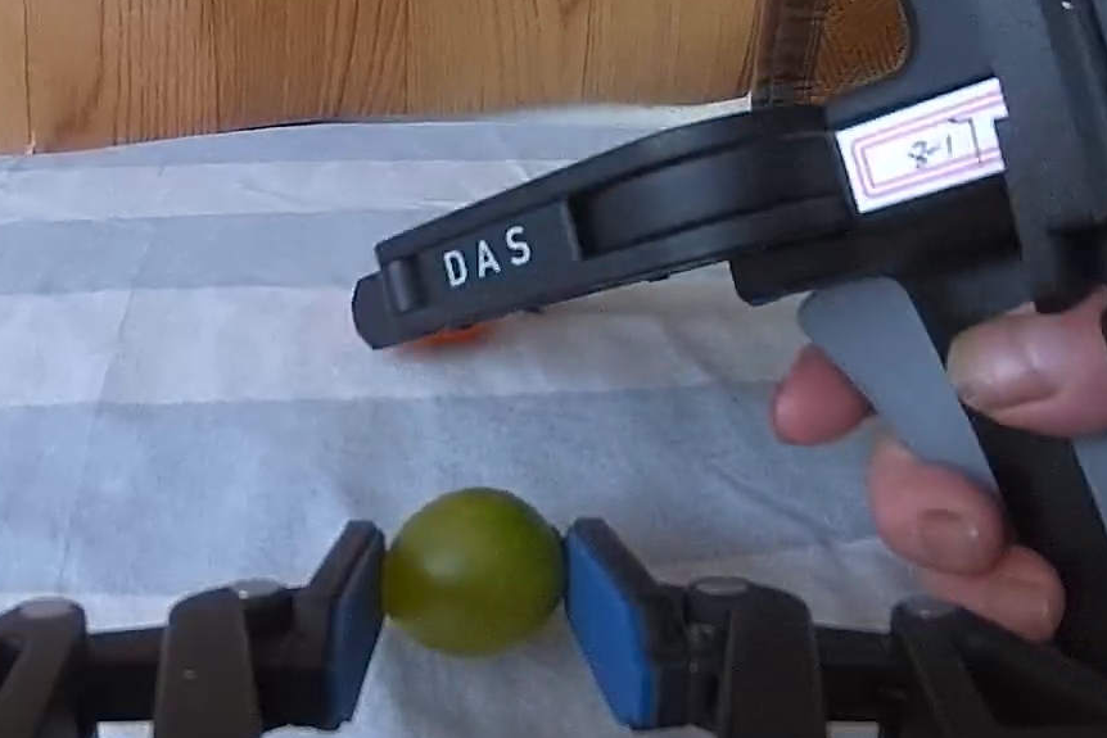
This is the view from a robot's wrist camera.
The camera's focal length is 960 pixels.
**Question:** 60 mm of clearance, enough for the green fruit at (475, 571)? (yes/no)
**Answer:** yes

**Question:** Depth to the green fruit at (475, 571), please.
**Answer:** 144 mm

